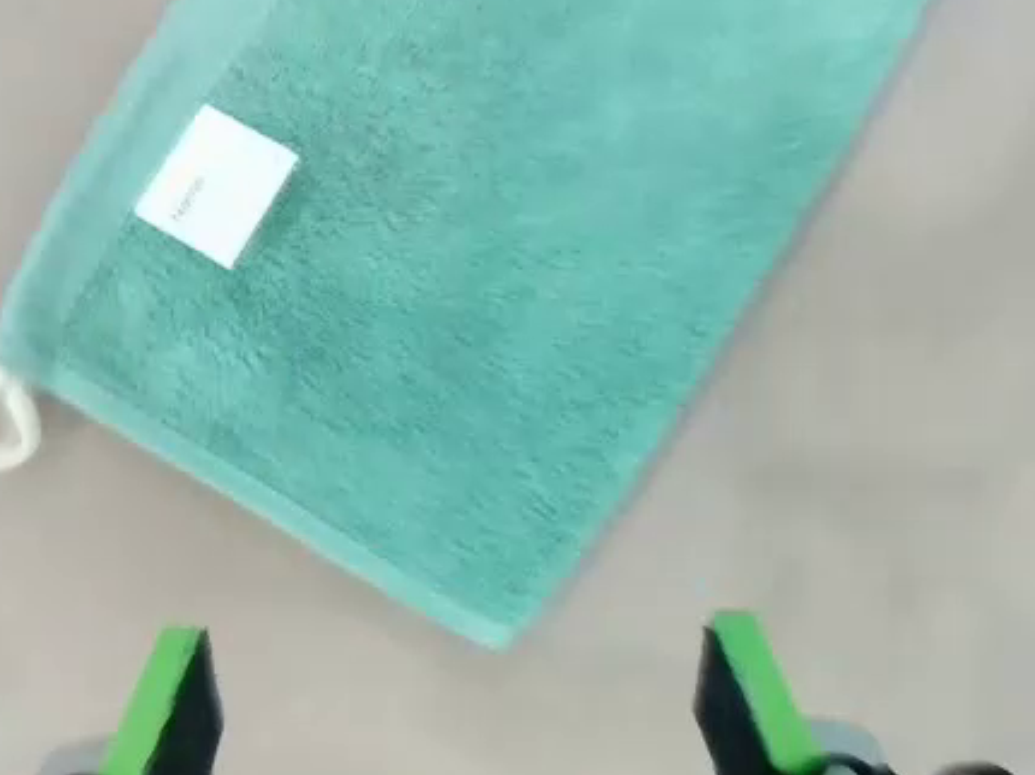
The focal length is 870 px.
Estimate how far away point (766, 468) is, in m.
0.249
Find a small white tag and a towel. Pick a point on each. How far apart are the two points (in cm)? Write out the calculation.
Small white tag: pixel (215, 191), depth: about 21.0 cm
Towel: pixel (516, 193), depth: about 22.0 cm
Difference across the image: about 7.6 cm
Depth difference = 22.0 - 21.0 = 1.0 cm
Distance = sqrt(difference across the image^2 + depth difference^2) = sqrt(7.6^2 + 1.0^2) = 7.7 cm
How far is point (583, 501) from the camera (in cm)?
23.9
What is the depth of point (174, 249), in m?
0.211
